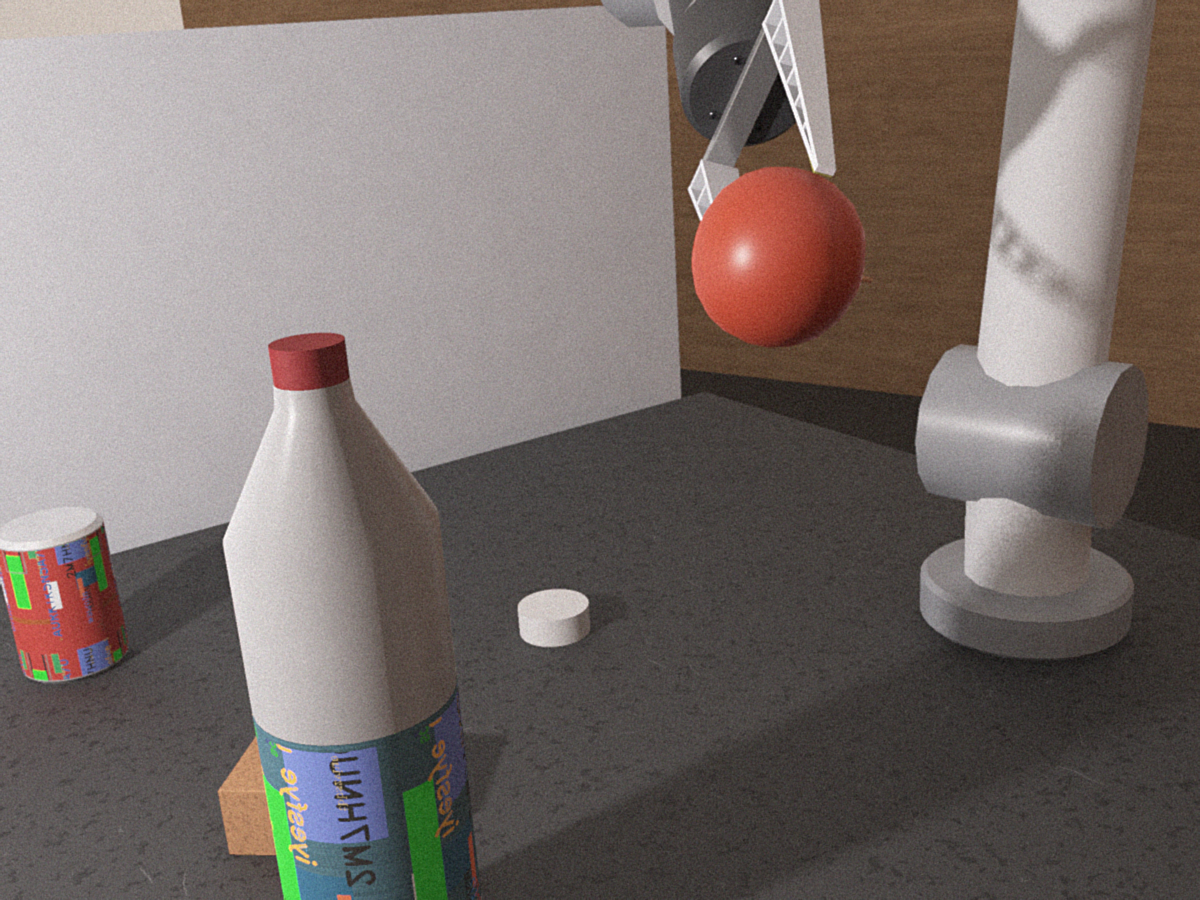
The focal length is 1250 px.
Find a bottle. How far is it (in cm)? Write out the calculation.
Pixel: (349, 648)
Endpoints: (239, 633), (448, 610)
Size in pixels = √((448 - 239)² + (633 - 610)²) = 210 px
Real size ≈ 8.4 cm
Distance from the camera = focal length × real size / size in pixels = 1250 × 8.4 / 210 = 50.0 cm
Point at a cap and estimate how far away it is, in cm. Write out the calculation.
Pixel: (554, 617)
Endpoints: (519, 620), (588, 615)
Size in pixels = √((588 - 519)² + (620 - 615)²) = 69 px
Real size ≈ 5.1 cm
Distance from the camera = focal length × real size / size in pixels = 1250 × 5.1 / 69 = 92.4 cm
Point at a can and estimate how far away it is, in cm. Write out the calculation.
Pixel: (62, 594)
Endpoints: (44, 510), (79, 680)
Size in pixels = √((79 - 44)² + (680 - 510)²) = 174 px
Real size ≈ 12.5 cm
Distance from the camera = focal length × real size / size in pixels = 1250 × 12.5 / 174 = 89.8 cm
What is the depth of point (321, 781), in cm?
50.9
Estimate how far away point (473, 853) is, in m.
0.57
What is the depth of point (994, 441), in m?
0.82
